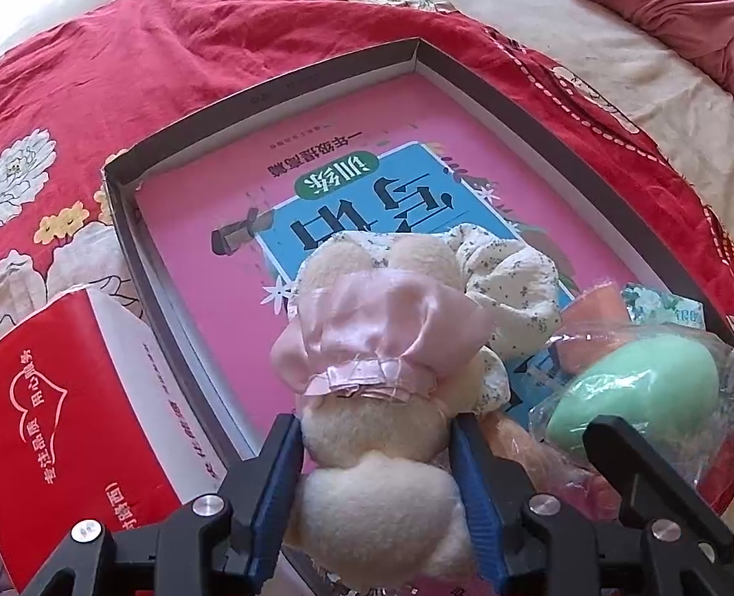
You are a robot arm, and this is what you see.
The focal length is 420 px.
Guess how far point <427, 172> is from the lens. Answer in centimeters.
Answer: 23.5 centimeters
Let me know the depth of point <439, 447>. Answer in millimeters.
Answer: 109 millimeters
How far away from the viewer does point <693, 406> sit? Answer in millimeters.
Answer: 92 millimeters
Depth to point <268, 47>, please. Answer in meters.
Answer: 0.297 meters
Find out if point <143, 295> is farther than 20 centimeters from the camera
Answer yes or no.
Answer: No
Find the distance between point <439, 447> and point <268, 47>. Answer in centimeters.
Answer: 32.7 centimeters
